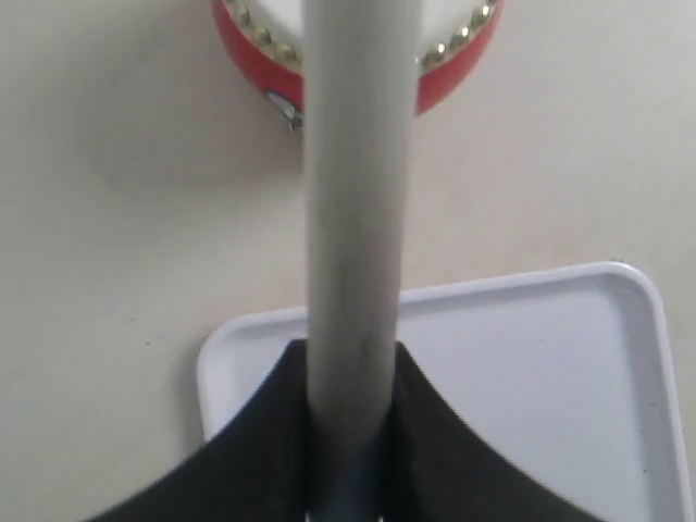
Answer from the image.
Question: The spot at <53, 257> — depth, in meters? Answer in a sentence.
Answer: Along the camera's viewing axis, the spot at <53, 257> is 0.305 meters out.

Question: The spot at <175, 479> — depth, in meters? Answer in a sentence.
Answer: Along the camera's viewing axis, the spot at <175, 479> is 0.066 meters out.

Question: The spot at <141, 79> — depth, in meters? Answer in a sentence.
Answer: Along the camera's viewing axis, the spot at <141, 79> is 0.310 meters out.

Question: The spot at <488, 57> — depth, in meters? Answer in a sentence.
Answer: Along the camera's viewing axis, the spot at <488, 57> is 0.317 meters out.

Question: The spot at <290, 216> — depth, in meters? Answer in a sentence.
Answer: Along the camera's viewing axis, the spot at <290, 216> is 0.310 meters out.

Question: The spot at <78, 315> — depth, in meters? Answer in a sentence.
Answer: Along the camera's viewing axis, the spot at <78, 315> is 0.305 meters out.

